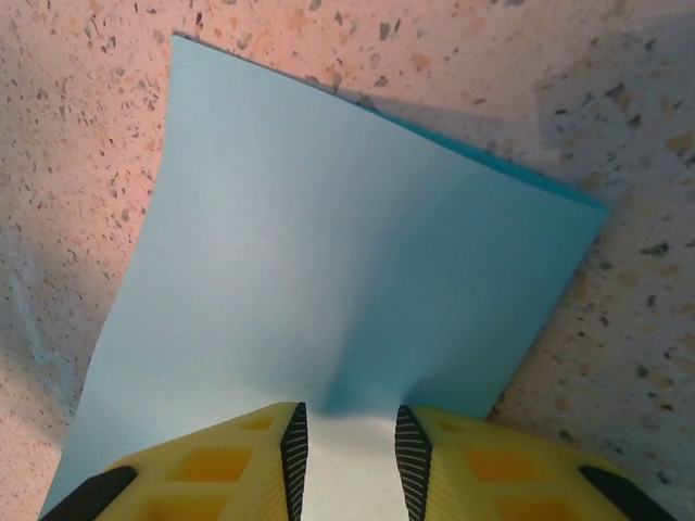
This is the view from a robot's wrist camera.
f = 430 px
Query: After going 0.03 m forward, am I still short of the paper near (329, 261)? Reply YES or NO.
Result: NO.
Query: aligned with the paper within 0.02 m? Reply YES or NO.
Result: NO.
